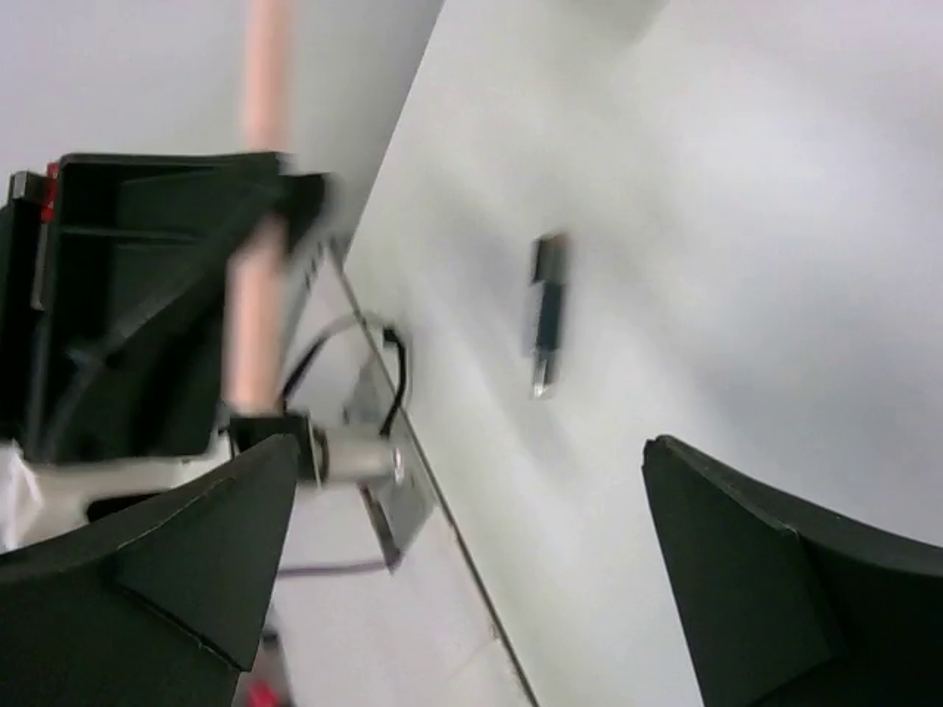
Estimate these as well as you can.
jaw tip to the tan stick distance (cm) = 8.3
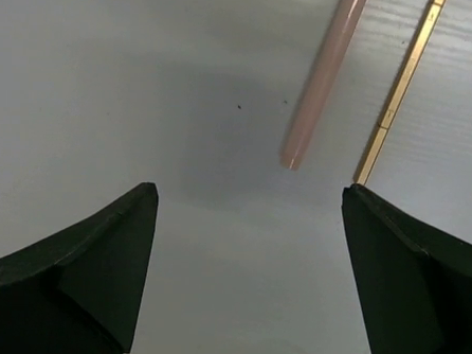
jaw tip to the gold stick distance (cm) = 15.2
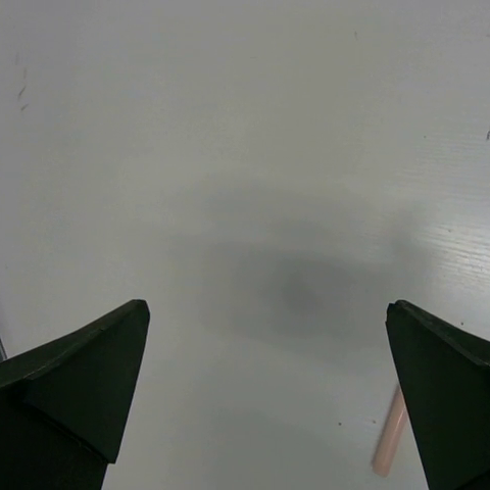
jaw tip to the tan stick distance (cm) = 25.2
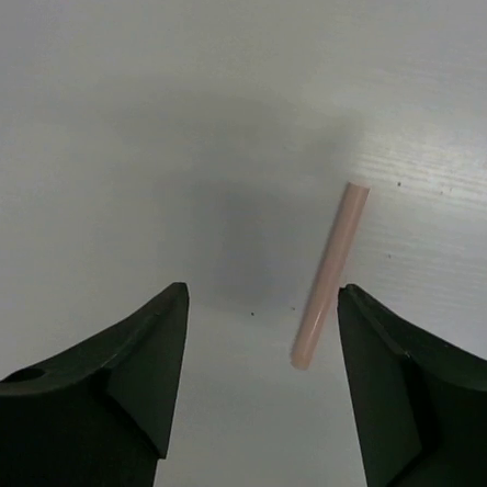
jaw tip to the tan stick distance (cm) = 15.1
